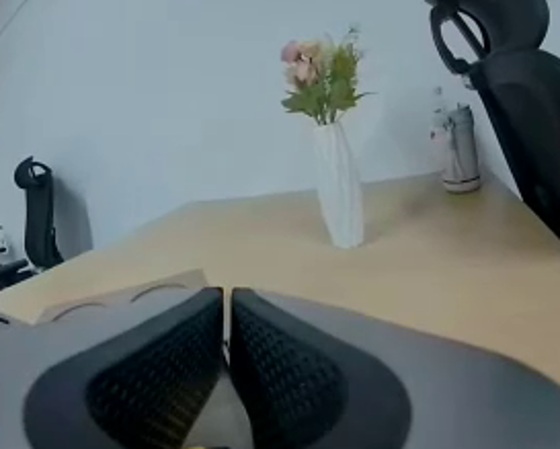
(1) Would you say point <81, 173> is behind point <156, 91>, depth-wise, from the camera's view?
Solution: yes
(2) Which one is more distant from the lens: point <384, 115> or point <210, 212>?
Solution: point <210, 212>
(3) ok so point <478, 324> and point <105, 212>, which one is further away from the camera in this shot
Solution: point <105, 212>
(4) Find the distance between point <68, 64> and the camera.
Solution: about 1180 mm
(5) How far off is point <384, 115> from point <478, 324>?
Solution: about 658 mm
